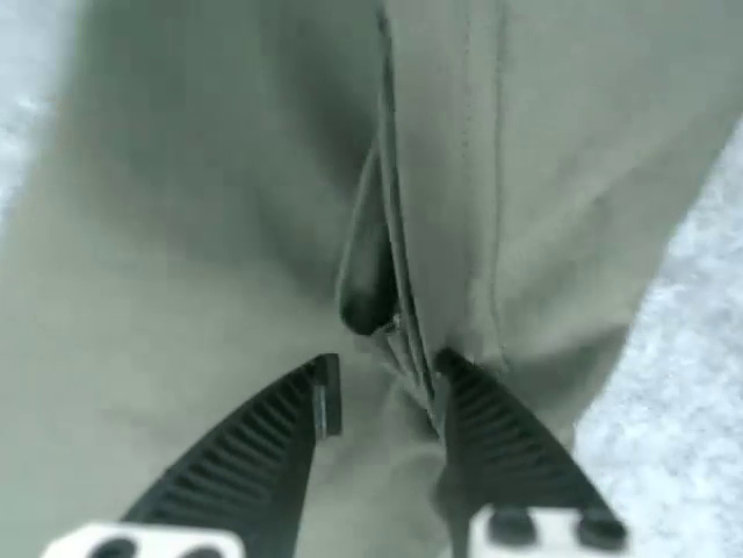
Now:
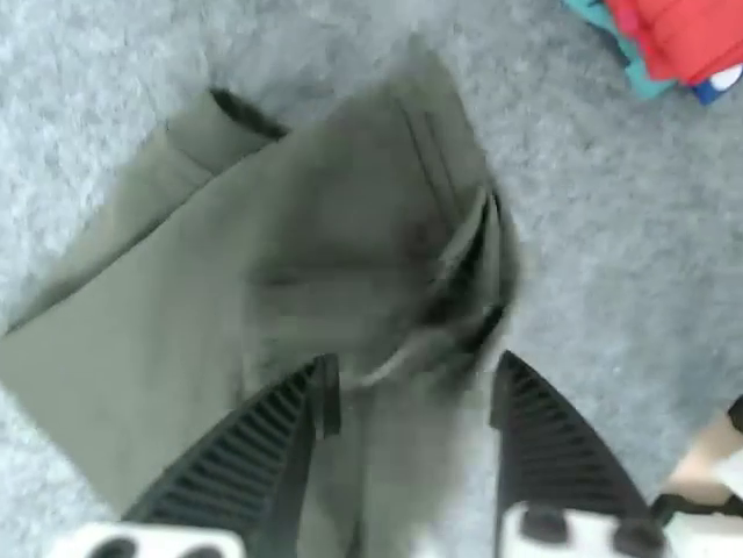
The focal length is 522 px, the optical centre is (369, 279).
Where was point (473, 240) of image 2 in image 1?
moved
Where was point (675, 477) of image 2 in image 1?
out of view
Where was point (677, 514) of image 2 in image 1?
out of view
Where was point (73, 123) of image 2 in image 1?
out of view
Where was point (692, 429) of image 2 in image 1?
out of view
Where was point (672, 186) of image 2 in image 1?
out of view
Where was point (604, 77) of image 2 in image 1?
out of view
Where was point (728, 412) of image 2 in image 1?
out of view
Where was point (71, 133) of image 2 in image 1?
out of view
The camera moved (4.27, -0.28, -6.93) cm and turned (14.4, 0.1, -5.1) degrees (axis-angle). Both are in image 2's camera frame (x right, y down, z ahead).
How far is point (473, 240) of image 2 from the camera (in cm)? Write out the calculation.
Same point in image 1: it moved, so can't triangulate
Depth by eye ≈ 18.0 cm
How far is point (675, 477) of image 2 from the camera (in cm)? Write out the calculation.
Same point in image 1: out of view, so can't triangulate
Depth by eye ≈ 21.2 cm
